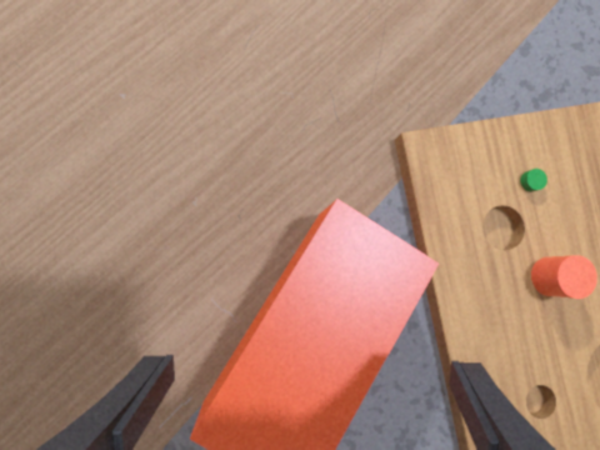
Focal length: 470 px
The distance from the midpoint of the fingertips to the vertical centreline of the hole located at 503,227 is 5 in.
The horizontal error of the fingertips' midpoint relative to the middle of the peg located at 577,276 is 5 in.
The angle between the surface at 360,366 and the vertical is 90 degrees.
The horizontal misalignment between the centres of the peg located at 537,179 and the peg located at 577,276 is 2 in.
